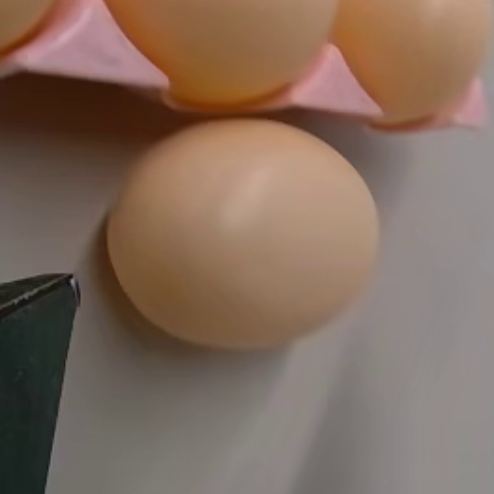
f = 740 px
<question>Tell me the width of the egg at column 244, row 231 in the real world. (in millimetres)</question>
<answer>46 mm</answer>
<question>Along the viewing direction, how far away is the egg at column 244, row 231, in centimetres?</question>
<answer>10.9 cm</answer>
